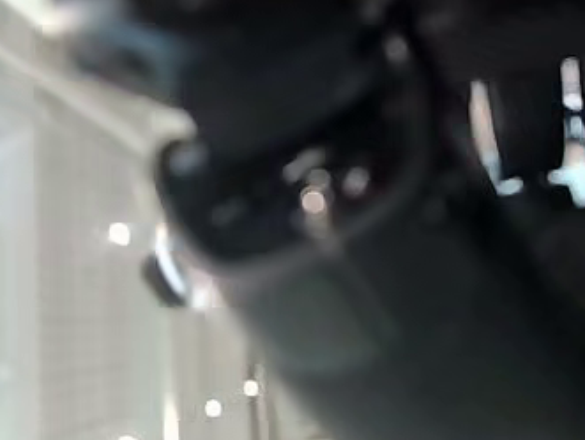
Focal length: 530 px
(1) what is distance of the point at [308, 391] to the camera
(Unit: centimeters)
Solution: 7.2 cm
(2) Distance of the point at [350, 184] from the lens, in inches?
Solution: 2.5 in
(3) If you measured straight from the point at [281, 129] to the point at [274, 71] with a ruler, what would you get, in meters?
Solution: 0.007 m
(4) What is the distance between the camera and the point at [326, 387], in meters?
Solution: 0.070 m
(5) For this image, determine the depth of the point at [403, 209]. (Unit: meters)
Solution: 0.061 m
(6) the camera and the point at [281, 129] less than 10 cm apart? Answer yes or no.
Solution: Yes
